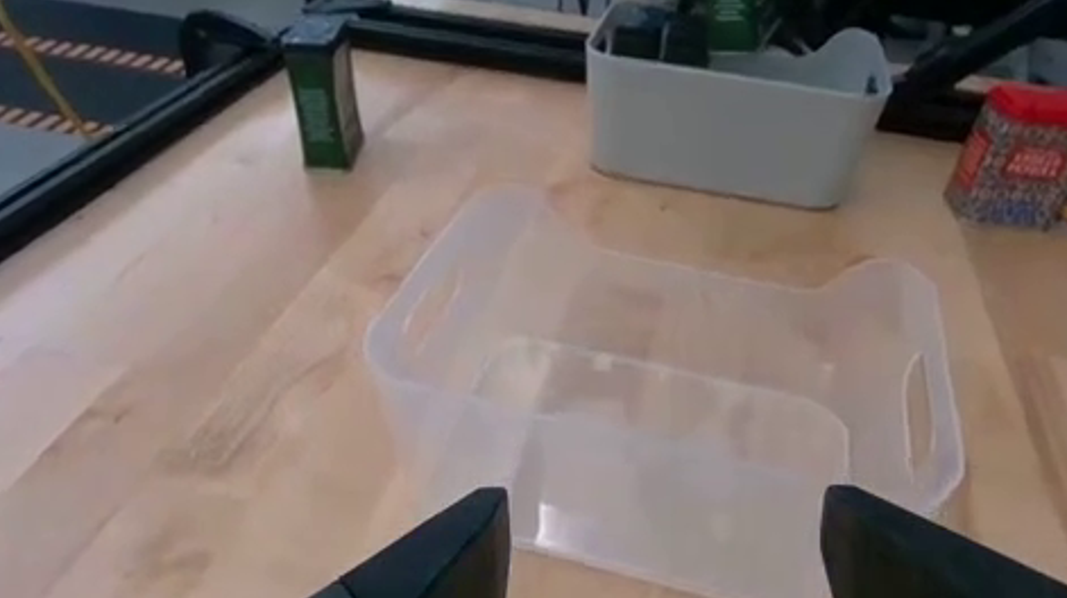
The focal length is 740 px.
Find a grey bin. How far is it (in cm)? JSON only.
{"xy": [748, 130], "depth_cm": 46.1}
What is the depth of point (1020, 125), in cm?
45.4
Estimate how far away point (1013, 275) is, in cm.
45.9
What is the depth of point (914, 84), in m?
0.594
